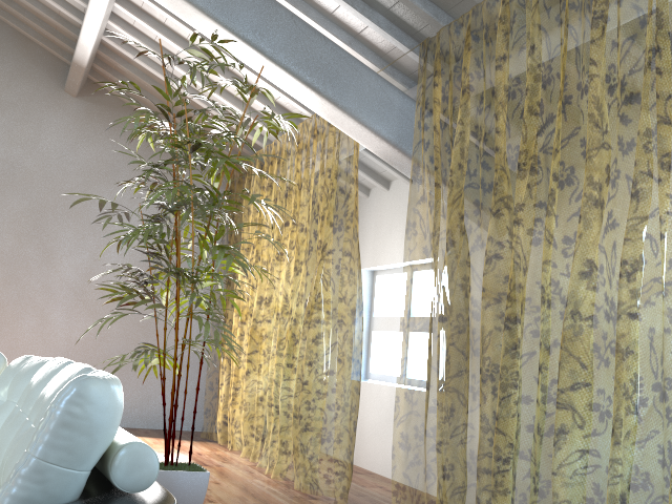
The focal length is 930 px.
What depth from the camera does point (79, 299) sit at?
895 centimetres

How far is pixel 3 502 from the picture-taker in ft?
6.54

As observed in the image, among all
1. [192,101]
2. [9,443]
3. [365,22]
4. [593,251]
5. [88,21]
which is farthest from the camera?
[593,251]

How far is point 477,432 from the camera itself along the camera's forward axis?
1011cm

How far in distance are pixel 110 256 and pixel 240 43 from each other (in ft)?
14.8

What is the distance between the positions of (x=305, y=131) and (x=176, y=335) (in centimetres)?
855

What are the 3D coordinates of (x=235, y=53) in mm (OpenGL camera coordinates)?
(-566, 1121, -5222)

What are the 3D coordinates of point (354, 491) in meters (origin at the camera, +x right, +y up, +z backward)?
(0.12, -1.57, -6.11)

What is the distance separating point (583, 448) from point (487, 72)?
5.39m

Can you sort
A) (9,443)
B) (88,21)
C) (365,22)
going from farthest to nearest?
1. (88,21)
2. (365,22)
3. (9,443)

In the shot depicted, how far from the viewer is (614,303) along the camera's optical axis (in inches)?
333

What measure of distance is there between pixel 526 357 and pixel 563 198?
5.49 feet

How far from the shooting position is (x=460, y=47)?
419 inches

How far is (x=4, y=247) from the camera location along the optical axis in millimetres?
8747

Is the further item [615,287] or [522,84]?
[522,84]

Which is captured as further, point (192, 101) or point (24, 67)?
point (24, 67)

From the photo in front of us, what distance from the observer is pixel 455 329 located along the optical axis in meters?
15.1

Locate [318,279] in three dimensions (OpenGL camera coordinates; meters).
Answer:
(-0.40, -0.63, -21.25)

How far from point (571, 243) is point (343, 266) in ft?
28.1

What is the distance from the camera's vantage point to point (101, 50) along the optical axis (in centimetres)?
809

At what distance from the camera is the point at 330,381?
14059 millimetres

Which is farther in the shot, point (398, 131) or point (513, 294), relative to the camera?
point (513, 294)

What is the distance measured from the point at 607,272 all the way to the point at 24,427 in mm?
5533
